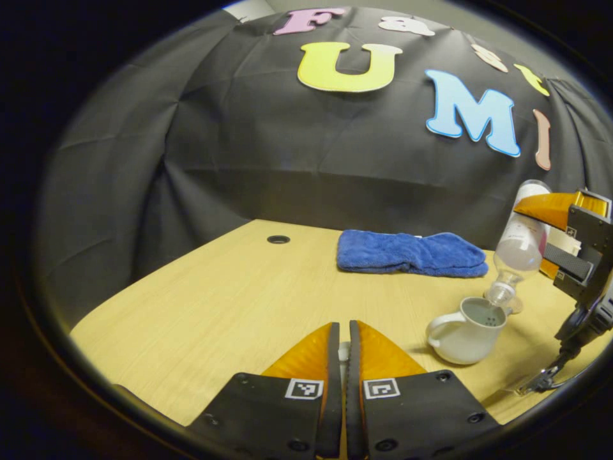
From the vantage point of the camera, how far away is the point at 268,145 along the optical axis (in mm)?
565

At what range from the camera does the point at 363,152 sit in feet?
1.728

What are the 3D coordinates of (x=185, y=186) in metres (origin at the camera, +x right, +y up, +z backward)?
(-0.432, 0.172, -0.614)

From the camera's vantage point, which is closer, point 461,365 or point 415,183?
point 461,365

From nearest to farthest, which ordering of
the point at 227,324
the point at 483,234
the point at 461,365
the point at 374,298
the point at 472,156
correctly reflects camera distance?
the point at 461,365
the point at 227,324
the point at 374,298
the point at 472,156
the point at 483,234

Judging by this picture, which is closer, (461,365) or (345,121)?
(461,365)

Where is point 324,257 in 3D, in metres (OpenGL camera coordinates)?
(0.037, -0.066, -0.435)

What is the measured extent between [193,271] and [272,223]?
1.187 ft

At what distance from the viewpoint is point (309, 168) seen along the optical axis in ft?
1.875

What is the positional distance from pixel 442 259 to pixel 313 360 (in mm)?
407

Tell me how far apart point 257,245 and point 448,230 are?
571 millimetres

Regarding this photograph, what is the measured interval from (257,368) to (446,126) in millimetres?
754

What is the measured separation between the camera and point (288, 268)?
1.237ft

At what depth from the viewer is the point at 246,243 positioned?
1.619 ft

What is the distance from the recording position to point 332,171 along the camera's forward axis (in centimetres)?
56.1

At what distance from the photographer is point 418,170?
505 millimetres

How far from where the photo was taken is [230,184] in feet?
2.067

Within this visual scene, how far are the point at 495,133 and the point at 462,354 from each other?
2.409ft

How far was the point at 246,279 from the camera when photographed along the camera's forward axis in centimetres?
32.8

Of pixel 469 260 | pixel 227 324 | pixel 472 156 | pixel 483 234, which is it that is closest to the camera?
pixel 227 324

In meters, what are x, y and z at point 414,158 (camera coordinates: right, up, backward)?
(0.303, 0.242, -0.497)

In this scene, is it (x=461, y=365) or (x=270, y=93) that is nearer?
(x=461, y=365)

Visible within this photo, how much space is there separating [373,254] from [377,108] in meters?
0.478
